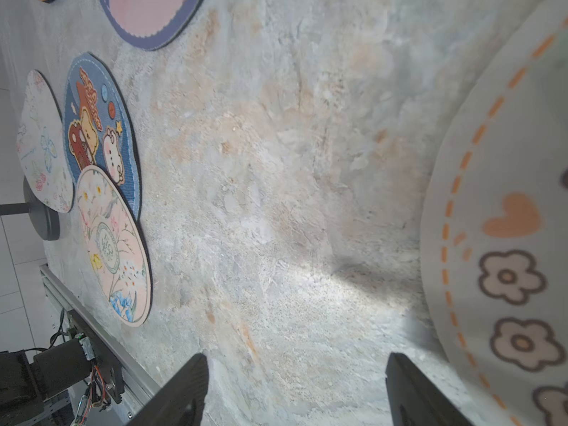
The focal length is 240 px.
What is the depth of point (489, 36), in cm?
7.5
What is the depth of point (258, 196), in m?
0.141
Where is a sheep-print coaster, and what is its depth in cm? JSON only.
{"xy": [537, 211], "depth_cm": 7.6}
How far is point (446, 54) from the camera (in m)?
0.081
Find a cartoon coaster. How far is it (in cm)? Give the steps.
Position in the image: (117, 255)
Endpoints: (86, 166), (141, 324)
Size in the image = √((141 - 86)² + (324 - 166)²) = 167 px
Physical size ≈ 18.3 cm
Distance from the camera = focal length × physical size / size in the image = 240 × 18.3 / 167 = 26.3 cm
